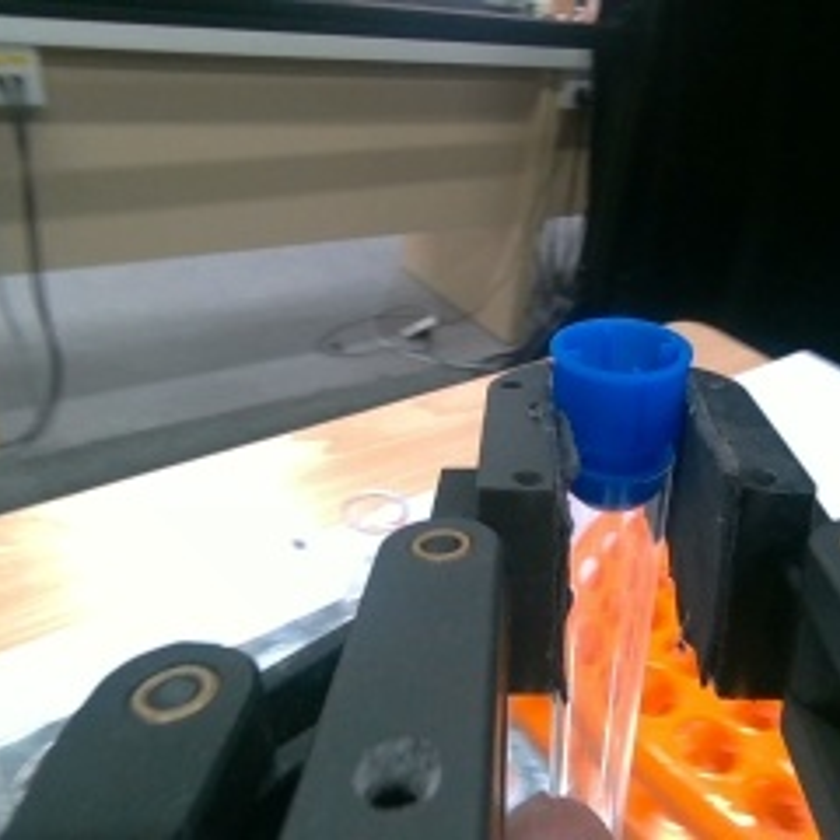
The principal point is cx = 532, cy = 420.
With axes x right, y down, z forward, give the vector in metres that goes from the camera to the tube. Answer: (0.013, 0.005, 0.100)
